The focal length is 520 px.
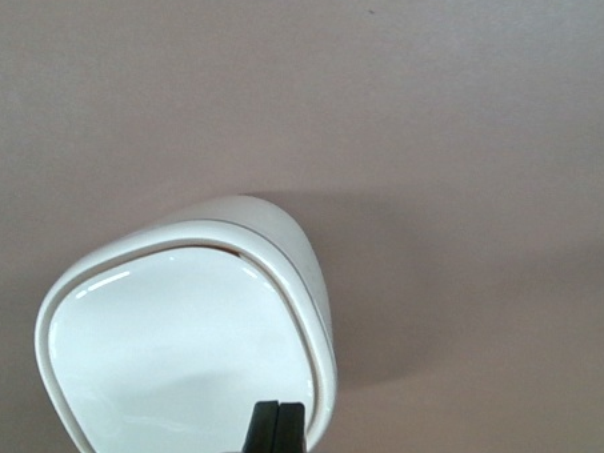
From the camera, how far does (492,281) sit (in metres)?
0.348

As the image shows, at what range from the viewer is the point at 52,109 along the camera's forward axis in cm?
34.0

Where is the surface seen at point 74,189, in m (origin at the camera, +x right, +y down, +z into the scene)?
(-0.153, -0.025, 0.350)

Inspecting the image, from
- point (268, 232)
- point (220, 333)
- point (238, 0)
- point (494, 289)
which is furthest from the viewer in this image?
point (494, 289)

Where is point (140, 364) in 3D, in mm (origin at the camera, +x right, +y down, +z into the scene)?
(-70, 60, 222)

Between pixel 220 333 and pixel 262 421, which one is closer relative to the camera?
pixel 262 421

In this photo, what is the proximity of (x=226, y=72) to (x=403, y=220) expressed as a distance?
0.490ft

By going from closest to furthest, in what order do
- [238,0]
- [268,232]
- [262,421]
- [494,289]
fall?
[262,421] → [268,232] → [238,0] → [494,289]

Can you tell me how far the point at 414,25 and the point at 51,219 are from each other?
10.67 inches

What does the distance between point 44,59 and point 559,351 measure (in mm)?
399

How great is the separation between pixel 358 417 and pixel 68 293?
23.7 centimetres

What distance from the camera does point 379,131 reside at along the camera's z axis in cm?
33.1

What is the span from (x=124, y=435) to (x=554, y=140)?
0.987ft

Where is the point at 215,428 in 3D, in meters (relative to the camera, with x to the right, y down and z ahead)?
(-0.038, 0.090, 0.225)

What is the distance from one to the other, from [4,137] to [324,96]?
0.213 meters

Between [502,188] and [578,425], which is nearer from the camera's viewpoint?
[502,188]

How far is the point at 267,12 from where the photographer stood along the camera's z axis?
1.052 feet

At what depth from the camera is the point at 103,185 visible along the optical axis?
0.348 metres

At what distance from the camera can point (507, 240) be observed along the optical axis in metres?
0.341

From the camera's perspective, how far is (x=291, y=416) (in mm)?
138

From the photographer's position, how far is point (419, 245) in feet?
1.133

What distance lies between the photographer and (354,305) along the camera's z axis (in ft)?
1.165

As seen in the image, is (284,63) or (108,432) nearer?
(108,432)
